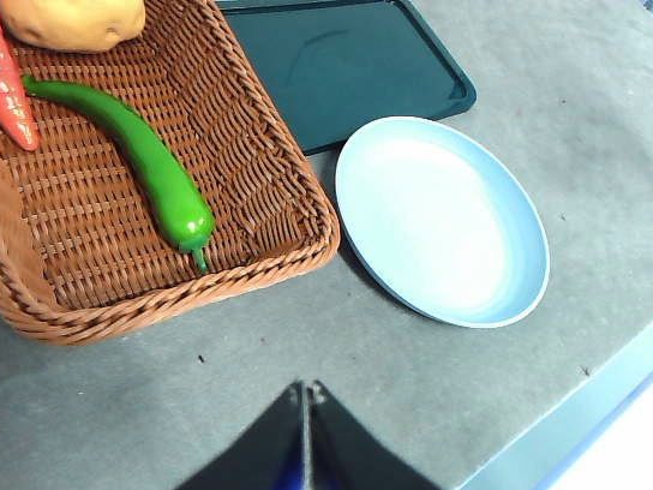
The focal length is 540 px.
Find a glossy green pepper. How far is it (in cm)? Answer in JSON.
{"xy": [142, 156], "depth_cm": 33.5}
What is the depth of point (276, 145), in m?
0.36
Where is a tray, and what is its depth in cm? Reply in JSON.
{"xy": [441, 90], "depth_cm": 54.8}
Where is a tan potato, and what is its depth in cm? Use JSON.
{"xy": [76, 18], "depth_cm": 35.4}
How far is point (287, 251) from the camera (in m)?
0.34
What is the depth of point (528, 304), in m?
0.43
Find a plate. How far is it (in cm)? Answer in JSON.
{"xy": [514, 302], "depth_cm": 43.8}
